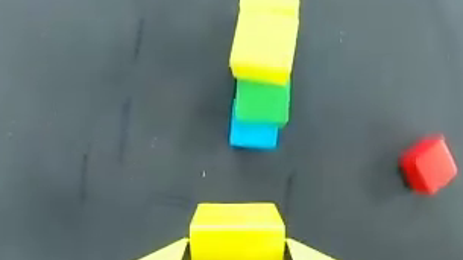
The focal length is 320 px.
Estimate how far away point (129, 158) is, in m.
0.240
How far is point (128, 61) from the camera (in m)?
0.248
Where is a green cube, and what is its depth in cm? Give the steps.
Position in the image: (260, 101)
Edge pixels: (236, 100), (289, 105)
Apparent size = √((289 − 236)² + (105 − 100)²) = 53 px
Real size ≈ 3.0 cm
Depth = focal length × real size ÷ apparent size = 320 × 3.0 ÷ 53 = 18.1 cm
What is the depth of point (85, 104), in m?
0.246
